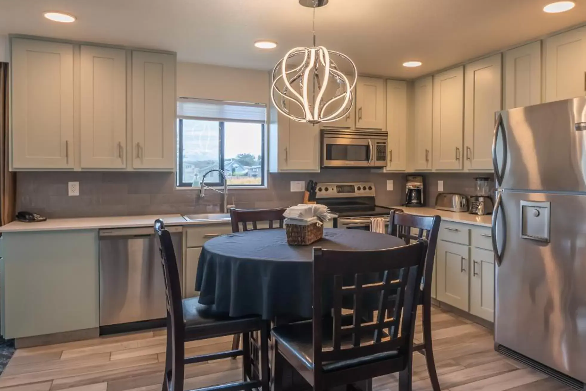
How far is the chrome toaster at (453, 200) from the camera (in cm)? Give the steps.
Edges: (435, 200), (468, 203)
Actual span ≈ 33.4 cm
Span in pixels = sqrt((468 - 435)^2 + (203 - 200)^2) = 33 px
Focal length ≈ 440 px
Distance = focal length * actual span / span in pixels = 440 * 33.4 / 33 = 445.3 cm
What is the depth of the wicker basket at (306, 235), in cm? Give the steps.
Edges: (285, 234), (323, 232)
Actual span ≈ 19.8 cm
Span in pixels = sqrt((323 - 285)^2 + (234 - 232)^2) = 38 px
Distance = focal length * actual span / span in pixels = 440 * 19.8 / 38 = 229.3 cm
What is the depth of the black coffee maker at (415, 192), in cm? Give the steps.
Edges: (415, 175), (414, 206)
Actual span ≈ 35.5 cm
Span in pixels = sqrt((415 - 414)^2 + (206 - 175)^2) = 31 px
Distance = focal length * actual span / span in pixels = 440 * 35.5 / 31 = 503.9 cm
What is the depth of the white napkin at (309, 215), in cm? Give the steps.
Edges: (283, 215), (335, 215)
Actual span ≈ 27.2 cm
Span in pixels = 335 - 283 = 52 px
Distance = focal length * actual span / span in pixels = 440 * 27.2 / 52 = 230.2 cm
